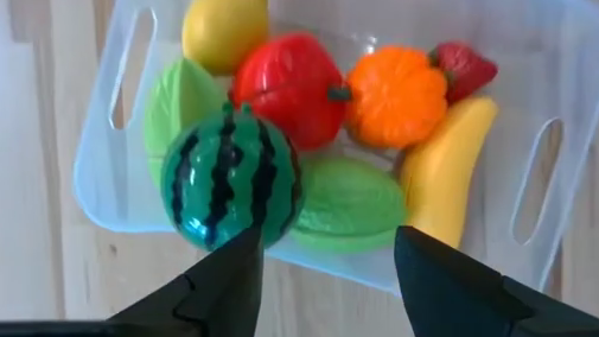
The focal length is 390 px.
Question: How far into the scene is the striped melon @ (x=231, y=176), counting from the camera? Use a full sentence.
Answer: In this image, the depth of the striped melon @ (x=231, y=176) is roughly 14.3 cm.

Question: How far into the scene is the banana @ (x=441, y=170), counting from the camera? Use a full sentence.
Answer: In this image, the depth of the banana @ (x=441, y=170) is roughly 18.7 cm.

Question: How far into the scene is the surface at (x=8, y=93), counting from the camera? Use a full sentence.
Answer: In this image, the depth of the surface at (x=8, y=93) is roughly 22.8 cm.

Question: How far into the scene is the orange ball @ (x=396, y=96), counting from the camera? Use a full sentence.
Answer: In this image, the depth of the orange ball @ (x=396, y=96) is roughly 18.3 cm.

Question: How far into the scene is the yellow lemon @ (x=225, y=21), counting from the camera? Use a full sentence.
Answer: In this image, the depth of the yellow lemon @ (x=225, y=21) is roughly 19.2 cm.

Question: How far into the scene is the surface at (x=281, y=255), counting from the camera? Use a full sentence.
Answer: In this image, the depth of the surface at (x=281, y=255) is roughly 22.1 cm.

